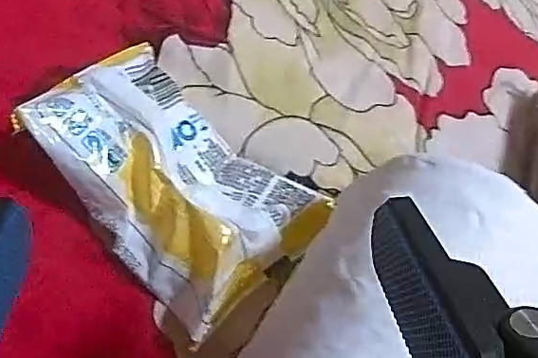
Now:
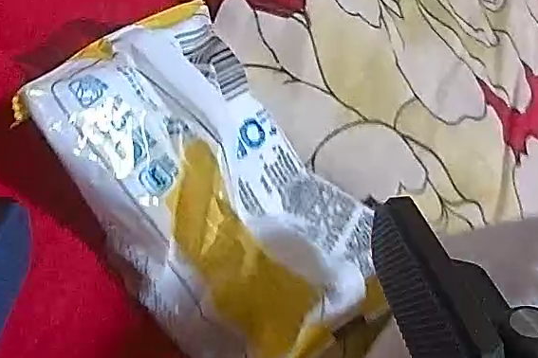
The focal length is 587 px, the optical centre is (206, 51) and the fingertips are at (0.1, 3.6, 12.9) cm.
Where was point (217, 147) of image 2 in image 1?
[153, 137]
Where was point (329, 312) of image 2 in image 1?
[250, 249]
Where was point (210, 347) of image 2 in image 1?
[168, 284]
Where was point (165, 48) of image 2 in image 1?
[117, 78]
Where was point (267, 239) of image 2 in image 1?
[196, 198]
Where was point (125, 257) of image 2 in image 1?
[99, 221]
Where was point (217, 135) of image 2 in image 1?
[154, 130]
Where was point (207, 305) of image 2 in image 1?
[161, 252]
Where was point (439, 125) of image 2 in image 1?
[350, 113]
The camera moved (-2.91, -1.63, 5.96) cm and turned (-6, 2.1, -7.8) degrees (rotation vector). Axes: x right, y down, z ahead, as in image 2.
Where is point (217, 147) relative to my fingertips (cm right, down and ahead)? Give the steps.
In image 1: (153, 137)
Lens distortion: small
Corrected for the turn = (153, 137) rotated by (6, -2.1, 7.8) degrees = (125, 66)
Parallax in x = 125 - 217 = -92 px
Pixels from centre = 125 - 206 = -81 px
Depth = (focal length · move right - pixels from centre · move ahead) / parallax = (587 · (-2.91) - (-81) · 5.96) / (-92) = (-1708.17 - (-482.76)) / (-92) = -1225.41 / (-92) = 13.3 cm
Right of the camera = (x - centre x) · depth / focal length = (217 - 206) · 13.3 / 587 = 0.2 cm
Down from the camera = (y - centre y) · depth / focal length = (147 - 51) · 13.3 / 587 = 2.2 cm
Offset = (right, down, depth) - fingertips = (0.2, 2.2, 13.3) - (0.1, 3.6, 12.9) = (0.1, -1.4, 0.4) cm
Between the fingers? maybe
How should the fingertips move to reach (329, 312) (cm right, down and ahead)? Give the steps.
In image 1: (250, 249)
Lens distortion: too large to triangulate
Estimated depth ≈ 12.6 cm
Right of the camera ≈ 2.9 cm
Down from the camera ≈ 6.1 cm
Offset = (right, down, depth) - fingertips = (2.9, 6.1, 12.6) - (0.1, 3.6, 12.9) = (2.8, 2.5, -0.3) cm
Between the fingers? no
